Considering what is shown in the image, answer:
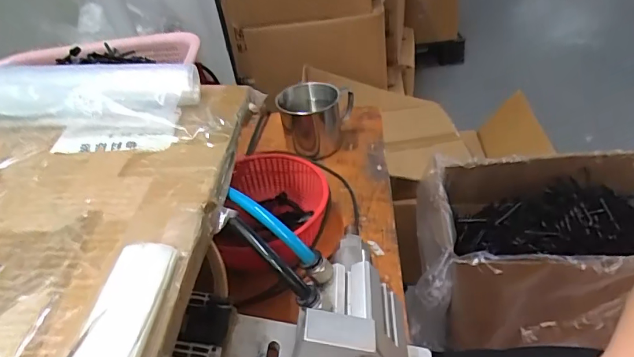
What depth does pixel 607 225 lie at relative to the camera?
86.2 cm

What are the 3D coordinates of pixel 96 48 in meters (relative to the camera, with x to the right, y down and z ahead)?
(-0.291, -0.172, 0.602)

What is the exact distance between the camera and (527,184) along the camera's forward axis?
98.1 cm

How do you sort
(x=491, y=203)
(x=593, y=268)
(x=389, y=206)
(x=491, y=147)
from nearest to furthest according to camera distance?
(x=389, y=206)
(x=593, y=268)
(x=491, y=203)
(x=491, y=147)

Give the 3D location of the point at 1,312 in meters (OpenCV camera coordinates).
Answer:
(-0.146, 0.062, 0.212)

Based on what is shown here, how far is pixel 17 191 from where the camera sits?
0.285 metres

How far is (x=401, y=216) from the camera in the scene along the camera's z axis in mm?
1128

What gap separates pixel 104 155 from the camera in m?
0.310

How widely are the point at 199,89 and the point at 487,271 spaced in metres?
0.561

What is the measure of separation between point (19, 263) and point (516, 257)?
667 mm

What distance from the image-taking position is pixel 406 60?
1848 mm

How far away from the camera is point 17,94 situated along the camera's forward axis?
32.8 centimetres

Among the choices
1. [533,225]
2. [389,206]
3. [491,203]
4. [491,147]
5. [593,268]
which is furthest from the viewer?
[491,147]

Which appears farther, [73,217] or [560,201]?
[560,201]

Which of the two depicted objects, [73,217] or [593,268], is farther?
[593,268]

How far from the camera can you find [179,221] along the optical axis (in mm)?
248

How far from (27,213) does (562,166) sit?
0.970m

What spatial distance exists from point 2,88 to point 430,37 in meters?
2.183

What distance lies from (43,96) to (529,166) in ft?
2.925

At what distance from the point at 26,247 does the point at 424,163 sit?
1110 millimetres

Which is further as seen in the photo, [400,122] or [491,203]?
[400,122]

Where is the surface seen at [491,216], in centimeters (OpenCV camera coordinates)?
(40.6, 8.7, 104.9)

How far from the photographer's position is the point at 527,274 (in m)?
0.717
